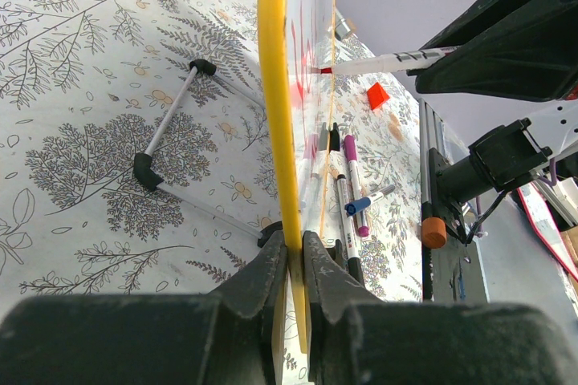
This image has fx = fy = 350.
What's the z-distance of the marker at pixel (414, 59) from the camera in cm? Say it as you would aloud.
Answer: nineteen centimetres
so is the marker at pixel (414, 59) left of the tool tip or what
(yes/no)
Answer: no
